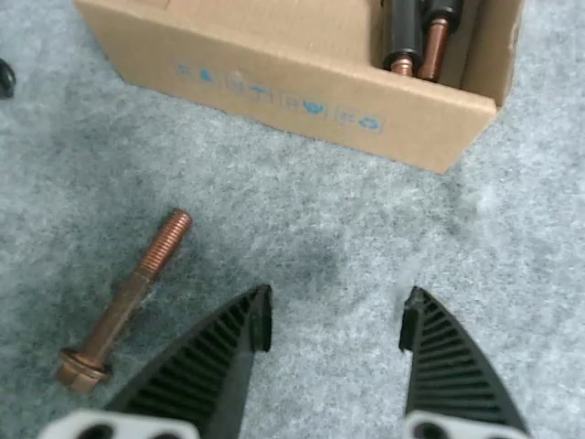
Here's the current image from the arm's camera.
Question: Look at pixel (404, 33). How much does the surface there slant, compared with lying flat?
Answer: around 6°

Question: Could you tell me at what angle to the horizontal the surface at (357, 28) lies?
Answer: around 1°

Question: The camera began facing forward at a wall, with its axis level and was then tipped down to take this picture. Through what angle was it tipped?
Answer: around 73°

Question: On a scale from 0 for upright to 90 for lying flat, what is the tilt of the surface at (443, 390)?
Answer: around 33°

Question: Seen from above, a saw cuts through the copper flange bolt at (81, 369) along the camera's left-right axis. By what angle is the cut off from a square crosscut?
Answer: around 23°

